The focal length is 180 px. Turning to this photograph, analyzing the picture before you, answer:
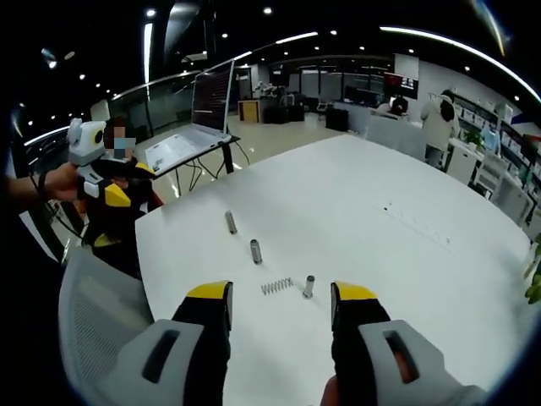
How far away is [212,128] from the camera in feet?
1.69

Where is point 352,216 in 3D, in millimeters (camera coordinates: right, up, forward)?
(185, -25, 415)

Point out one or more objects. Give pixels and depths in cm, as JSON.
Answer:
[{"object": "spring", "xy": [276, 287], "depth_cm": 28.3}]

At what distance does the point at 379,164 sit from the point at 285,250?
1.940ft

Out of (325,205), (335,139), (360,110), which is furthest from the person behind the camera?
(360,110)

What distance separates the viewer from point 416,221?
382mm

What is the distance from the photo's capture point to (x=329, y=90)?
14.222 ft

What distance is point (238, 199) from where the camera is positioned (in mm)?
497

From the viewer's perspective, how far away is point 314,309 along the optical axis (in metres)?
0.25

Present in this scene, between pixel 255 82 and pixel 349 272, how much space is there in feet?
20.43

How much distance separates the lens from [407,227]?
36.9 cm

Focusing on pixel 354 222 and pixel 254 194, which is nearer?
pixel 354 222

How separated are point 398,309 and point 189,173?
2892mm

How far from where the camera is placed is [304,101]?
4915 millimetres

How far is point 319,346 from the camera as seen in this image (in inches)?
7.70

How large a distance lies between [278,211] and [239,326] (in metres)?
0.29

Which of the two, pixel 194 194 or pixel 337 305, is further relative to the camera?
pixel 194 194

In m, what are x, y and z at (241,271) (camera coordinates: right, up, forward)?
(-0.067, -0.120, 0.311)
